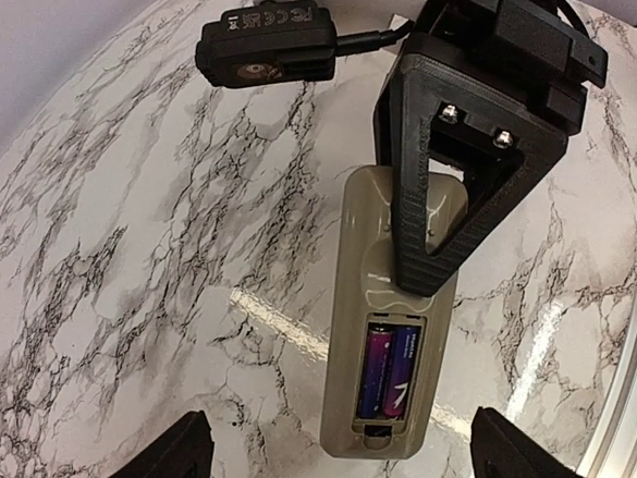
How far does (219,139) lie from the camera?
0.308m

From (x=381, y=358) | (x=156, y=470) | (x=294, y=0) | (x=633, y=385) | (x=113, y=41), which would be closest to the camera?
(x=156, y=470)

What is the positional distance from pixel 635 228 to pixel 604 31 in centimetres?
29.9

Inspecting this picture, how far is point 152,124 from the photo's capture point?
336 mm

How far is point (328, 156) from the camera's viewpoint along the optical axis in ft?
0.925

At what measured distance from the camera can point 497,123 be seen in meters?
0.107

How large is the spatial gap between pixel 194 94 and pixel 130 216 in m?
0.143

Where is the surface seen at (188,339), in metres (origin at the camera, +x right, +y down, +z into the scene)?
(-0.090, 0.069, 0.237)

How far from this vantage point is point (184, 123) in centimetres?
32.7

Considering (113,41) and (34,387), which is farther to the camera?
(113,41)

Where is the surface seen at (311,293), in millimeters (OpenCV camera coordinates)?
(-4, 35, 238)

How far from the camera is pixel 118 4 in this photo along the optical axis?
0.460m

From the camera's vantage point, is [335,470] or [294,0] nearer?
[294,0]

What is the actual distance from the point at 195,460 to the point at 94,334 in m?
0.223

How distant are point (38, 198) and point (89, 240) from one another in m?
0.122

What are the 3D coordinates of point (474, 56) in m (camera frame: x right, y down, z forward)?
(0.049, -0.059, 0.101)

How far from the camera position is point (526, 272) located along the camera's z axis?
0.219 metres

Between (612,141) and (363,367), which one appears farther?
(612,141)

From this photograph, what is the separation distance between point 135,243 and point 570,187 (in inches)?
13.81

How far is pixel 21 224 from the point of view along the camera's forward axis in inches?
12.55

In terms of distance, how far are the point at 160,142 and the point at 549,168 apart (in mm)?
321

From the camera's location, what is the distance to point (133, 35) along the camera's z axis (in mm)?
439

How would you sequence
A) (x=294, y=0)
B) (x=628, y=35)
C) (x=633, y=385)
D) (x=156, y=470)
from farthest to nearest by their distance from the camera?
1. (x=628, y=35)
2. (x=633, y=385)
3. (x=294, y=0)
4. (x=156, y=470)
